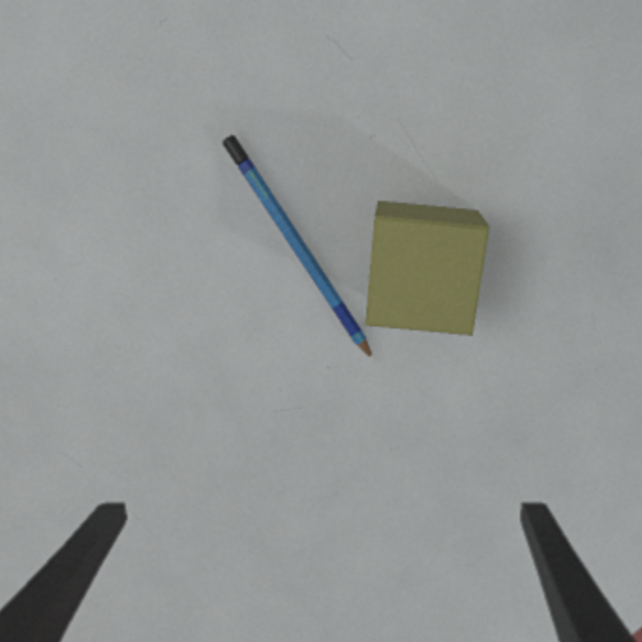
Prompt: Which lies at the greater depth: the pencil seen at (295, 241) or the block seen at (425, 267)?
A) the pencil
B) the block
Response: A)

Prompt: Hey, which is nearer the camera, the spot at pixel (460, 222) or the spot at pixel (229, 282)?
A) the spot at pixel (460, 222)
B) the spot at pixel (229, 282)
Response: A)

Prompt: So which is further, the spot at pixel (329, 562) or the spot at pixel (45, 38)?
A) the spot at pixel (45, 38)
B) the spot at pixel (329, 562)
Response: B)

Prompt: Estimate the true distance between the spot at pixel (329, 562) and the block seen at (425, 267).
A) 6 cm
B) 21 cm
C) 41 cm
D) 11 cm
Response: B)

Prompt: What distance separates the spot at pixel (68, 10) from the camera?
A) 74 cm
B) 49 cm
C) 33 cm
Response: C)

Prompt: What's the depth of the spot at pixel (70, 425) in this frame?
A) 23 cm
B) 39 cm
C) 14 cm
D) 67 cm
Response: B)

Prompt: What's the distance to the spot at pixel (164, 61) from the camera position?
A) 33 cm
B) 113 cm
C) 49 cm
D) 75 cm
Response: A)

